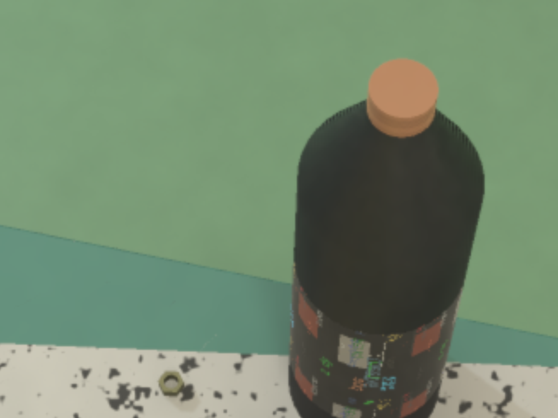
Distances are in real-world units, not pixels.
The straight-line distance between the point at (277, 256) and the point at (287, 301) is 70.0 cm.
Relative to the camera, the point at (364, 256) sits at a depth of 83.1 cm.
Out of the point at (287, 301) and the point at (463, 147), the one further from the camera is the point at (287, 301).
